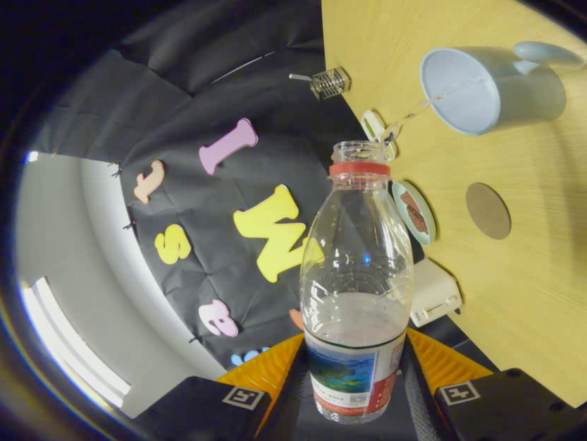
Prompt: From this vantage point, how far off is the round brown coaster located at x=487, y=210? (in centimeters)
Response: roughly 23.7 cm

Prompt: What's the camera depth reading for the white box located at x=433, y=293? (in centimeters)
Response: roughly 47.7 cm

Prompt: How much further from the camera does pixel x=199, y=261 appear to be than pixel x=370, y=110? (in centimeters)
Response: roughly 50.2 cm

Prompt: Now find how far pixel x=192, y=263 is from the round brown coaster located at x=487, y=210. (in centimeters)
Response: roughly 108.9 cm

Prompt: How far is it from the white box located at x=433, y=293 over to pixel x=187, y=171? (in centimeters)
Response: roughly 108.8 cm

